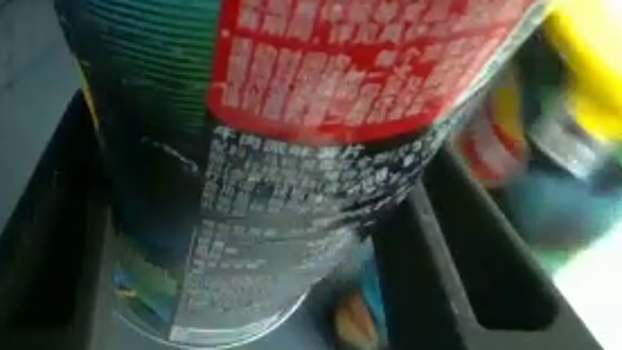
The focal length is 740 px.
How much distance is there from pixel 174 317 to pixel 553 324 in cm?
6.2

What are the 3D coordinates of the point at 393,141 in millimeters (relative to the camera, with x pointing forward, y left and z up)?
(76, -8, 3)

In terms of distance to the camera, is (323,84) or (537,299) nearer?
(323,84)

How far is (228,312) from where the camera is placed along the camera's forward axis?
119 mm

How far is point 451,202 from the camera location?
10.2cm

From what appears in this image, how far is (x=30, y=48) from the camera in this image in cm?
39.2

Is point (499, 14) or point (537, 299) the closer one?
point (499, 14)

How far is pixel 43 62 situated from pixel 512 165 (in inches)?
11.01

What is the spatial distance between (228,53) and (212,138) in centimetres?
1.3

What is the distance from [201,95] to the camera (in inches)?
2.65

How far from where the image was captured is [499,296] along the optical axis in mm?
92

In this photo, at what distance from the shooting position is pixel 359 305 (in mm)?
336

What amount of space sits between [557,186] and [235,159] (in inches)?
6.47

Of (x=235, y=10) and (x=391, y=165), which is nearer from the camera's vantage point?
(x=235, y=10)

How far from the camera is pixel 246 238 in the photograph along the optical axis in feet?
0.30

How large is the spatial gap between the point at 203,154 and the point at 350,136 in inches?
0.59

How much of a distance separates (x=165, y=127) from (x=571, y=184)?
169 mm

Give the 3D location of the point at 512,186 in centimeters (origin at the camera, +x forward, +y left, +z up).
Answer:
(22.9, -5.7, -0.3)

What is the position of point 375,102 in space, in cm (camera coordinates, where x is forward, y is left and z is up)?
(6.8, -0.5, 0.6)

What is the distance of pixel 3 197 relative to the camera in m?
0.34

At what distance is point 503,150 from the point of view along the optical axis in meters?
0.23
